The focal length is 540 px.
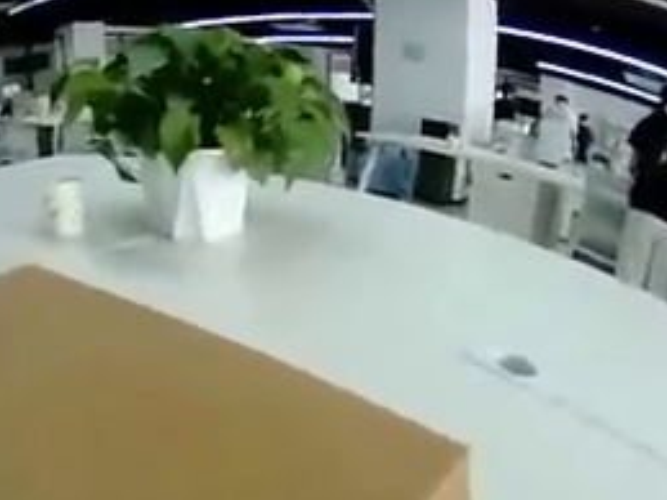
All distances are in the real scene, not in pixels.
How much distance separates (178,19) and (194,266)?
684.5 cm

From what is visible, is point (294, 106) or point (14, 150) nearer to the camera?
point (294, 106)

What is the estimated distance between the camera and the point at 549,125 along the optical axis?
16.839ft

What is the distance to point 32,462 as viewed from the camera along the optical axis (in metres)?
0.125

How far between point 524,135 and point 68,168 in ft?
15.231

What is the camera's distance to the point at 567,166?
5014 mm

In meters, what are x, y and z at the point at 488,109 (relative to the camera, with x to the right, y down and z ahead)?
(1.751, -1.616, 5.749)

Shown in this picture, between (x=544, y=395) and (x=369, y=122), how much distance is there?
5660 millimetres

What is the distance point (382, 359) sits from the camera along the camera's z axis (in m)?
0.451

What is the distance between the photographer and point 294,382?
17.9cm

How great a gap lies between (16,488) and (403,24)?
600.8 cm

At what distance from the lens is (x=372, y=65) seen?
6.037 meters

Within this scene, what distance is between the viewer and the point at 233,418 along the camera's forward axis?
156mm

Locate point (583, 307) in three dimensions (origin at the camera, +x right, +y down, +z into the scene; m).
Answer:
(0.356, 0.051, 0.715)

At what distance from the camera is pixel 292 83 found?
669mm

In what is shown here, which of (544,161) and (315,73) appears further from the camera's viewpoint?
(544,161)

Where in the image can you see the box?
(137, 465)

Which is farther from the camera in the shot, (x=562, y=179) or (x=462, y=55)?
(x=462, y=55)
